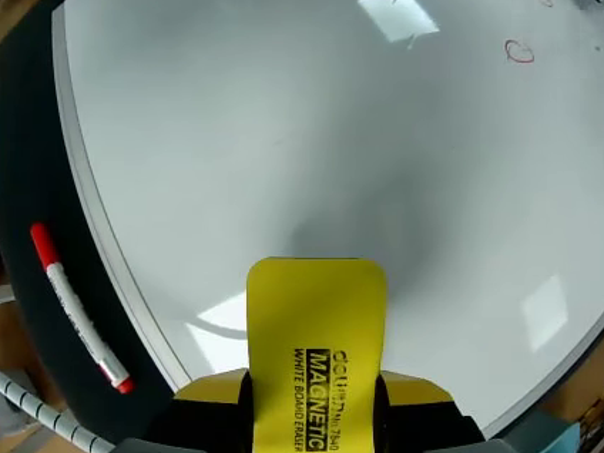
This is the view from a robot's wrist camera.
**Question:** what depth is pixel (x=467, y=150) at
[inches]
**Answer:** Close to 6.8in.

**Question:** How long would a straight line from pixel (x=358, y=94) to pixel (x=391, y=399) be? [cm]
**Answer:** They're about 16.6cm apart.

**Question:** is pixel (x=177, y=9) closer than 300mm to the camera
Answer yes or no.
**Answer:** Yes

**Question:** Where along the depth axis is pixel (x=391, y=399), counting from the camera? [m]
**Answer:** About 0.076m from the camera.

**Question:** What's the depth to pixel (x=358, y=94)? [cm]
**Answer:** Approximately 17.4cm.

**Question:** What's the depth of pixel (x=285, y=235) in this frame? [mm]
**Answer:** I'd estimate 170mm.

